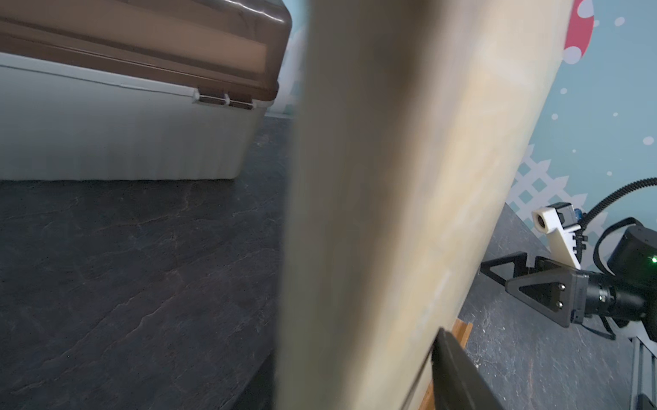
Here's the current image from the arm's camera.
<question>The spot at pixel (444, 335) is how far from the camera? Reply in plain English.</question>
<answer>Measured from the camera, the spot at pixel (444, 335) is 8.7 centimeters away.</answer>
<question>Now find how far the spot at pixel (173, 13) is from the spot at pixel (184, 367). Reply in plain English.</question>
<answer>Measured in 3D, the distance from the spot at pixel (184, 367) to the spot at pixel (173, 13) is 26.2 centimeters.</answer>
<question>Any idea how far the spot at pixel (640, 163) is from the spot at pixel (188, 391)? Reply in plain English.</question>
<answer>The vector from the spot at pixel (640, 163) to the spot at pixel (188, 391) has a length of 91.2 centimeters.</answer>
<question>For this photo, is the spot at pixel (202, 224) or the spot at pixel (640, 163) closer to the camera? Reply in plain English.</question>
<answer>For the spot at pixel (202, 224) versus the spot at pixel (640, 163), closer to the camera is the spot at pixel (202, 224).</answer>
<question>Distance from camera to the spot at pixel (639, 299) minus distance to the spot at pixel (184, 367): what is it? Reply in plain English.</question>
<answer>Relative to the camera, the spot at pixel (639, 299) is deeper than the spot at pixel (184, 367) by 7.1 centimeters.</answer>
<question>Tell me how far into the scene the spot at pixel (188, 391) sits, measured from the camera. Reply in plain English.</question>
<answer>Seen from the camera, the spot at pixel (188, 391) lies at a depth of 24.8 centimeters.</answer>
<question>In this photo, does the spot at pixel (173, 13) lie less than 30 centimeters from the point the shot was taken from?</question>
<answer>Yes.</answer>
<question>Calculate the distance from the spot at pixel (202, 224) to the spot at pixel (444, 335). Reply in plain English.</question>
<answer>Taking depth into account, the spot at pixel (202, 224) and the spot at pixel (444, 335) are 30.7 centimeters apart.</answer>
